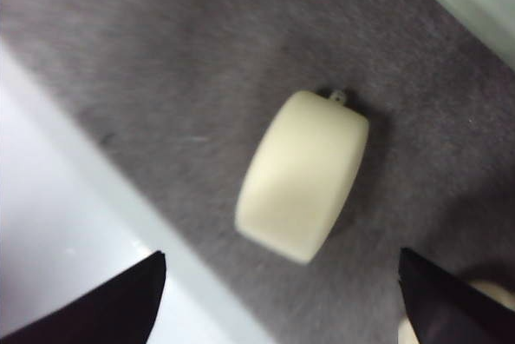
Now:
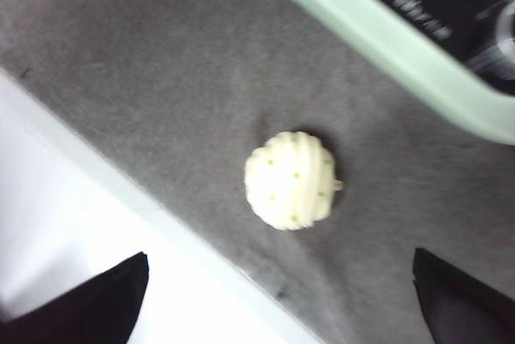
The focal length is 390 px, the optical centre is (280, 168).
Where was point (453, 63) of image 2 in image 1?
out of view
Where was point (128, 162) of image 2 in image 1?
[231, 276]
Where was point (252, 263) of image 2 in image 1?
out of view
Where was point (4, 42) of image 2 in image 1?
[81, 95]
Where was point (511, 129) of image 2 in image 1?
out of view
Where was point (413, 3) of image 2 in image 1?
out of view
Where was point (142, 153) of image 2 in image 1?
[250, 266]
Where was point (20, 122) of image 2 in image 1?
[99, 202]
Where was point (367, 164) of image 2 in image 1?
out of view
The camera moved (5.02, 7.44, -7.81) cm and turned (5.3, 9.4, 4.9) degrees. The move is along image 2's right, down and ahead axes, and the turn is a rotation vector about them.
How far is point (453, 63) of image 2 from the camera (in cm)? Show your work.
In image 1: out of view, so can't triangulate
Depth ≈ 18.4 cm
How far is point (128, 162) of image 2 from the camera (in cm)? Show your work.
In image 1: (231, 276)
Lens distortion: small
Without the rotation = (231, 276) rotated by (-5.3, -9.4, -4.9) degrees = (173, 327)
Disparity in y = 327 - 162 = 165 px
Pixels from centre = 327 - 168 = 159 px
Depth = (focal length * move down - pixels from centre * move ahead) / disparity = (390 * 7.44 - 159 * (-7.81)) / 165 = (2901.6 - (-1241.79)) / 165 = 4143.39 / 165 = 25.1 cm
